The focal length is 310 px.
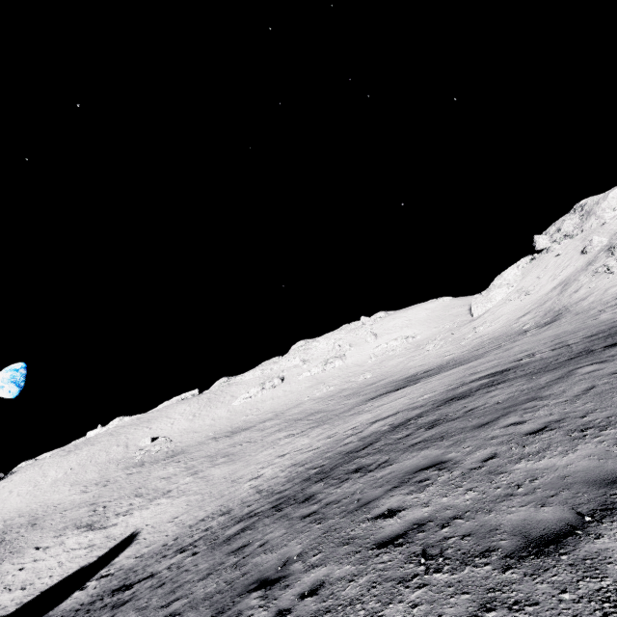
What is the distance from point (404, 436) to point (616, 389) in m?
6.83

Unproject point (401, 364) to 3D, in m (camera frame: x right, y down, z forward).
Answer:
(16.63, 10.08, 55.16)

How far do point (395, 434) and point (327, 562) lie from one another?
893cm

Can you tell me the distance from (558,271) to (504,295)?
1013 centimetres

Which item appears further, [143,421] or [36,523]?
[143,421]

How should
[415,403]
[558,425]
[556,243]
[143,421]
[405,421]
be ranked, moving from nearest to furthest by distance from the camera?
[558,425]
[405,421]
[415,403]
[556,243]
[143,421]

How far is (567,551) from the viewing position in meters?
3.04

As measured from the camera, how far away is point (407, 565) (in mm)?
3941

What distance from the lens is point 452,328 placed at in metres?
60.5

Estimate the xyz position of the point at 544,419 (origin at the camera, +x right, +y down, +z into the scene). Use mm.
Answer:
(5408, 2555, 7078)

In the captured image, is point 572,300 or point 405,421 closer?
point 405,421

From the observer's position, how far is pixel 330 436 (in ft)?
76.0

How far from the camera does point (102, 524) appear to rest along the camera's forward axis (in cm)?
3003

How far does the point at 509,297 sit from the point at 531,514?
197 feet

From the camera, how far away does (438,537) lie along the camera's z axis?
4.29 m

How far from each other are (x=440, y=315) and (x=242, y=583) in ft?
236

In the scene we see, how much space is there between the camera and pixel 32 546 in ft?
98.4

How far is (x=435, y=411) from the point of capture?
45.3ft

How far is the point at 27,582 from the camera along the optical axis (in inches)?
917

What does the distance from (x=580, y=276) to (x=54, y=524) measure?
70.7 meters

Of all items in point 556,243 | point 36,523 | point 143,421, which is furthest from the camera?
point 143,421

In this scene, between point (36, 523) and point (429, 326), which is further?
point (429, 326)

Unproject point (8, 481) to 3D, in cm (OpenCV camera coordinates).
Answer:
(-5877, 3387, 6038)
